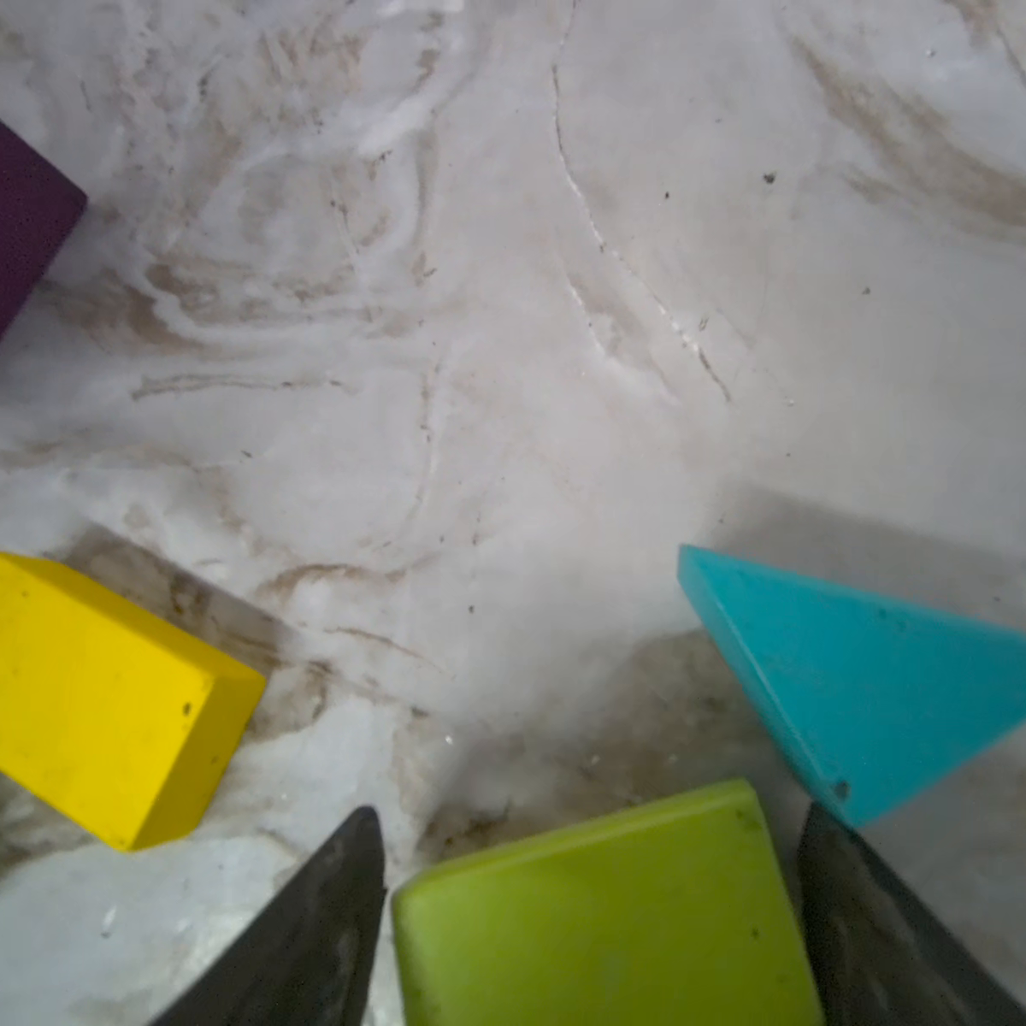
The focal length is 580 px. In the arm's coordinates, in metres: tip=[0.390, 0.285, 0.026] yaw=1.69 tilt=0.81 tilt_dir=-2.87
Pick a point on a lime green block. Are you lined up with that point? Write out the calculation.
Lime green block: at (603, 915)
Where the gripper would land if lowered vertically: (596, 837)
Offset right in the image ≈ 0.002 m
Offset up in the image ≈ -0.007 m
Image right, in the arm's axes = (cos(yaw), sin(yaw)) = (cos(1.69), sin(1.69)) = (-0.119, 0.993)
Image up, in the arm's axes = (-sin(yaw), cos(yaw)) = (-0.993, -0.119)
Move = offset right × image right + offset up × image up = 0.002 × (-0.119, 0.993) + (-0.007) × (-0.993, -0.119) = (0.007, 0.003) m
Goal = tip + move = (0.390, 0.285) + (0.007, 0.003) = (0.397, 0.288) m
Distance to move = √(0.007² + 0.003²) = 0.008 m
Lined up (within 0.02 m)? 0.008 < 0.02, so yes
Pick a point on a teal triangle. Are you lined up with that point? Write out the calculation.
Teal triangle: at (869, 673)
Where the gripper would land if lowered vertically: (596, 837)
Offset right in the image ≈ 0.040 m
Offset up in the image ≈ 0.023 m
Image right, in the arm's axes = (cos(yaw), sin(yaw)) = (cos(1.69), sin(1.69)) = (-0.119, 0.993)
Image up, in the arm's axes = (-sin(yaw), cos(yaw)) = (-0.993, -0.119)
Move = offset right × image right + offset up × image up = 0.040 × (-0.119, 0.993) + 0.023 × (-0.993, -0.119) = (-0.028, 0.037) m
Goal = tip + move = (0.390, 0.285) + (-0.028, 0.037) = (0.362, 0.322) m
Distance to move = √((-0.028)² + 0.037²) = 0.046 m
Lined up (within 0.02 m)? 0.046 ≥ 0.02, so no
